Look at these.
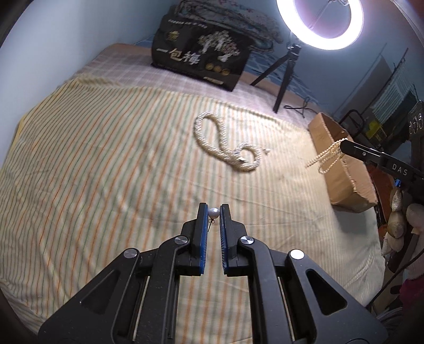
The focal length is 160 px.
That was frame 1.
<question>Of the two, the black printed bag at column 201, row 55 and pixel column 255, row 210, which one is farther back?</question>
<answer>black printed bag at column 201, row 55</answer>
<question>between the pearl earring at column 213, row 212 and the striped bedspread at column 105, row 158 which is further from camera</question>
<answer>striped bedspread</answer>
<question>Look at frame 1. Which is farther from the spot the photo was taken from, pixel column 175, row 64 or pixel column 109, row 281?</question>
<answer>pixel column 175, row 64</answer>
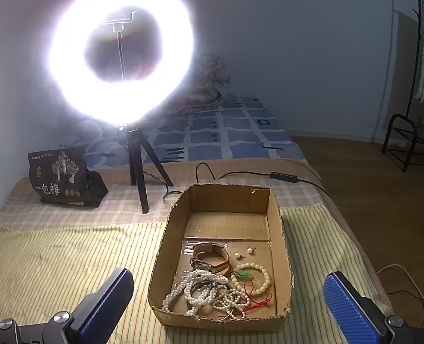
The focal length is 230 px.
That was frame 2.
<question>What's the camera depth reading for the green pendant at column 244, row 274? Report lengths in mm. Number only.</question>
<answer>317</answer>
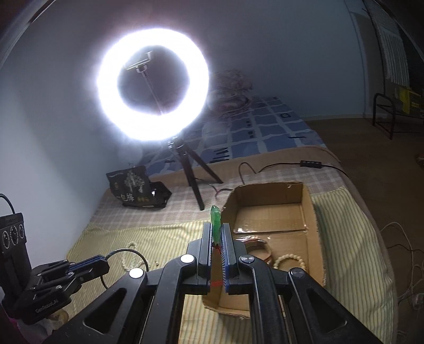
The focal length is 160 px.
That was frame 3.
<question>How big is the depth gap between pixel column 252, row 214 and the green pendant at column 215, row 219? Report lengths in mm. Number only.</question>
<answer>241</answer>
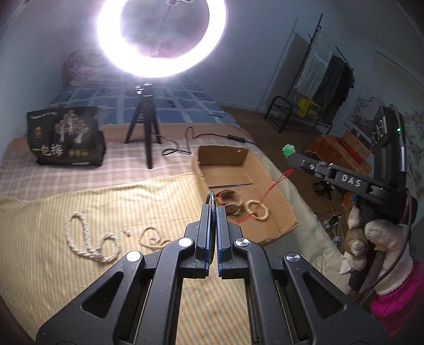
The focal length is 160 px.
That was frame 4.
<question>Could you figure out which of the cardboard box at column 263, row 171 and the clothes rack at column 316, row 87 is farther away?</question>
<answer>clothes rack</answer>
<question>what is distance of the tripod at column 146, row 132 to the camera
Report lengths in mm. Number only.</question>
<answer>366</answer>
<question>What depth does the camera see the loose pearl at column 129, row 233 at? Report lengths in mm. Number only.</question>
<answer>257</answer>
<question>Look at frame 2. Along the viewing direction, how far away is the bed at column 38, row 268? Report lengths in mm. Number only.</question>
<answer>333</answer>
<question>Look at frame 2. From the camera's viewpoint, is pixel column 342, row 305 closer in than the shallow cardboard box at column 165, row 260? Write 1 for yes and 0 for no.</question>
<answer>1</answer>
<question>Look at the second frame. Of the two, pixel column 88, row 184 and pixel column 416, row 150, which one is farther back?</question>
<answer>pixel column 416, row 150</answer>
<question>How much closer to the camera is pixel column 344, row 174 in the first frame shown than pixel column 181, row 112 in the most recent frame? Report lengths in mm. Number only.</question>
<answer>476</answer>
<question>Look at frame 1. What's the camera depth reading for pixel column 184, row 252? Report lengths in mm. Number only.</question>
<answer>74</answer>
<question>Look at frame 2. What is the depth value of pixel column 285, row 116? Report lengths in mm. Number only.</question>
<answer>1740</answer>
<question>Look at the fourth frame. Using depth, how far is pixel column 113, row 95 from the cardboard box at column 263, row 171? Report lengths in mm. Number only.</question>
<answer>782</answer>
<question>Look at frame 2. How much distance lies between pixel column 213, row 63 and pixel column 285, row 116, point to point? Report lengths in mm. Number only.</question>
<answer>873</answer>
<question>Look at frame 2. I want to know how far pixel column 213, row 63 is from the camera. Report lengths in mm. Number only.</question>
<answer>1086</answer>
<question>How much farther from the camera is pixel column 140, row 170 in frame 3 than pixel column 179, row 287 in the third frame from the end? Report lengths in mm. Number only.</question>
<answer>146</answer>
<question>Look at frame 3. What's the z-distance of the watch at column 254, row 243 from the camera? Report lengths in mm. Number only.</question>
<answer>293</answer>
